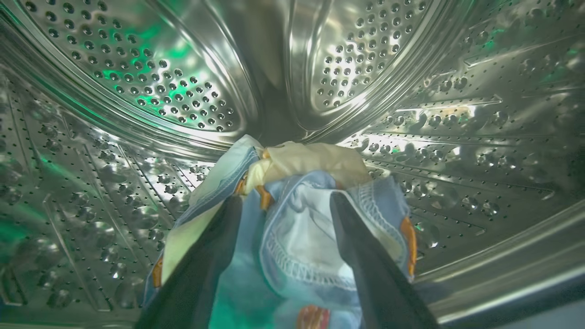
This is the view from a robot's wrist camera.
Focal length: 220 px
Operator: Where along the depth axis is the spot at pixel [56, 29], counting from the camera?
a) 0.050 m
b) 0.491 m
c) 0.107 m
d) 0.229 m
Robot: d
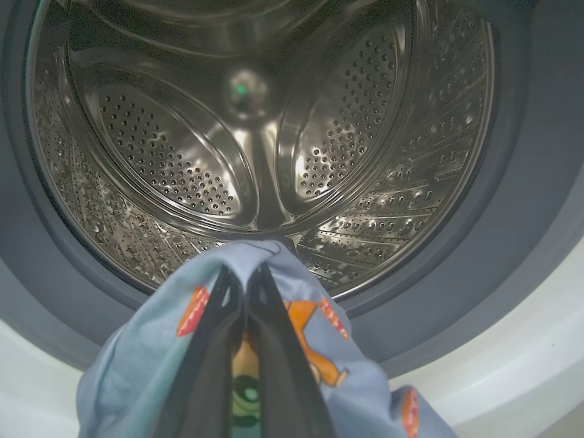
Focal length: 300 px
Operator: Where along the depth axis is the spot at pixel [583, 227], counting from the camera?
a) 0.089 m
b) 0.180 m
Robot: b
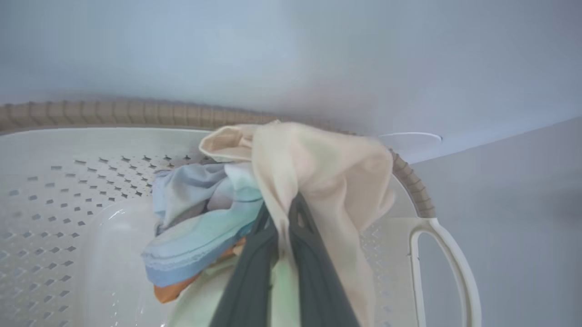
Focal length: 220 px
Operator: Where along the depth axis is the spot at pixel [267, 99], counting from the camera?
a) 0.078 m
b) 0.049 m
c) 0.126 m
Robot: c
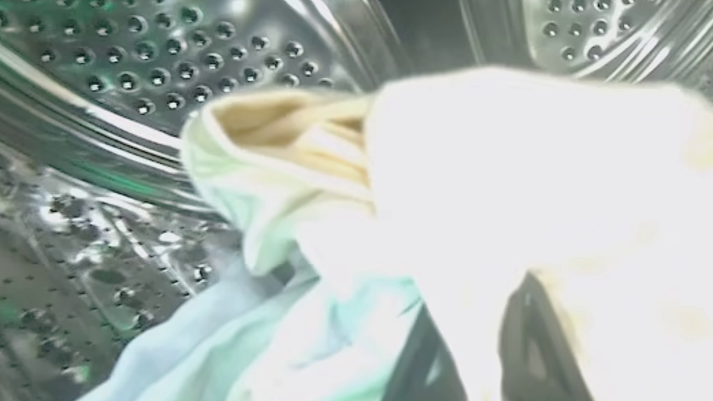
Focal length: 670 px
Operator: Where along the depth axis is the drum at [40, 10], counting from the camera?
a) 0.393 m
b) 0.824 m
Robot: a
